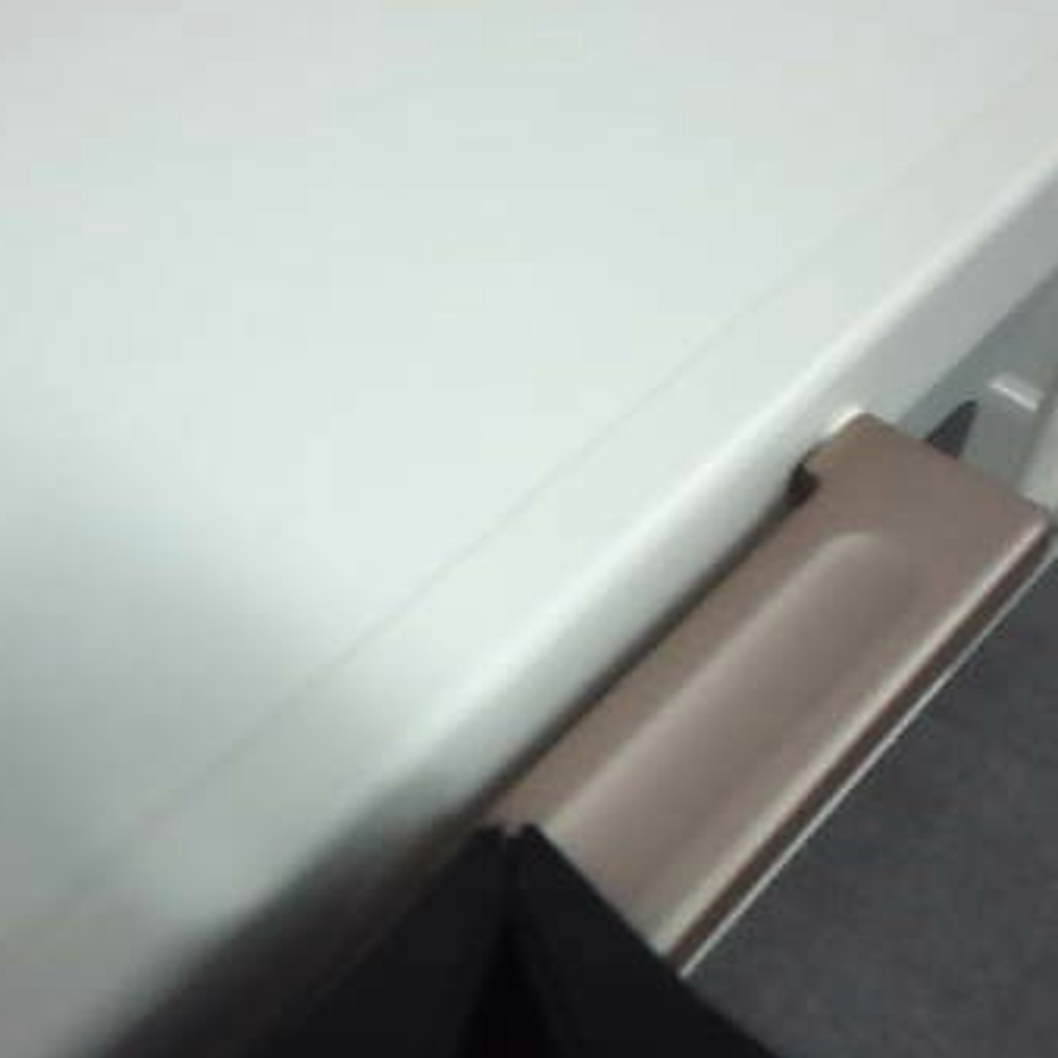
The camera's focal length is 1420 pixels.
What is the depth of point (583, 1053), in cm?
8.9
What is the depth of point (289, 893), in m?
0.129
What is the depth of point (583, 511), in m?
0.148
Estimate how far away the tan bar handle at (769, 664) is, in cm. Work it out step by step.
Actual size: about 2.5 cm
Edge pixels: (698, 601), (872, 755)
Size in the image = sqrt((872 - 698)^2 + (755 - 601)^2) = 232 px
Distance = focal length * actual size / size in the image = 1420 * 2.5 / 232 = 15.3 cm
